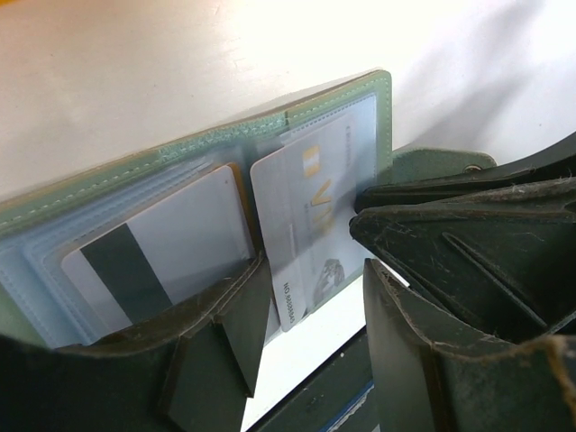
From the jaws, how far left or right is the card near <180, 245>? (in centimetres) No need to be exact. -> Left 4cm.
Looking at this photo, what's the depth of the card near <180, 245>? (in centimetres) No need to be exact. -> 13cm.
